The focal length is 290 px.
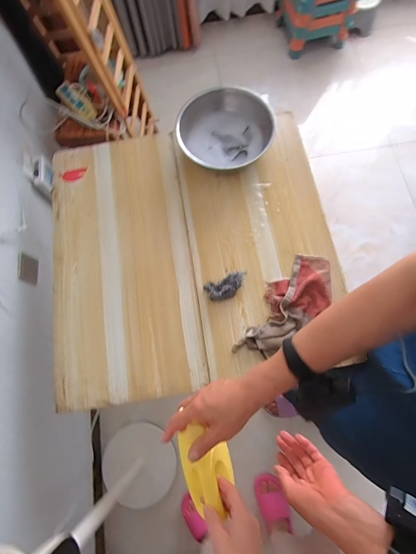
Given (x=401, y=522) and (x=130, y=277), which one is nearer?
(x=401, y=522)

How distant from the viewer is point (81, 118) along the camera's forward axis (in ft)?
3.244

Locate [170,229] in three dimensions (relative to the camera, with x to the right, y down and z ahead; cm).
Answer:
(-10.6, -13.4, 82.7)

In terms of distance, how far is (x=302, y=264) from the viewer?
784 mm

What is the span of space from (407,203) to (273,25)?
53.01 inches

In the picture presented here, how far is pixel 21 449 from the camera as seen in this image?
1.057m

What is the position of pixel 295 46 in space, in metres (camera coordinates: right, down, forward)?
(0.495, -1.303, 1.642)

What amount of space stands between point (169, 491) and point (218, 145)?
1244 millimetres

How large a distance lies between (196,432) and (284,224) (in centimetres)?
60.4

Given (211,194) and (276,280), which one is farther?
(211,194)

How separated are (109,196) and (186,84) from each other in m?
1.263

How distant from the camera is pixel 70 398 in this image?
728mm

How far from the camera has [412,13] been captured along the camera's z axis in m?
1.785

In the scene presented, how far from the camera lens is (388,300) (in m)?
0.286

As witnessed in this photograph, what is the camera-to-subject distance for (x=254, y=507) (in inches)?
46.98

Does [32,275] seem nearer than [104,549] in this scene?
Yes

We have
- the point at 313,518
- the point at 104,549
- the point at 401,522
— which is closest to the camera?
the point at 401,522

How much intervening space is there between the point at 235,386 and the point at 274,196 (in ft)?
2.016

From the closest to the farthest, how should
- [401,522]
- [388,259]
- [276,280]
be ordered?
[401,522] → [276,280] → [388,259]

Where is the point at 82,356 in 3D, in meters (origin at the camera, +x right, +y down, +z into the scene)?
(-0.329, 0.209, 0.762)

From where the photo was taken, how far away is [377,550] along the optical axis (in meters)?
0.321

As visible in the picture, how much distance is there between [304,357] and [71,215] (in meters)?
0.802

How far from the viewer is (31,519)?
95.5 centimetres
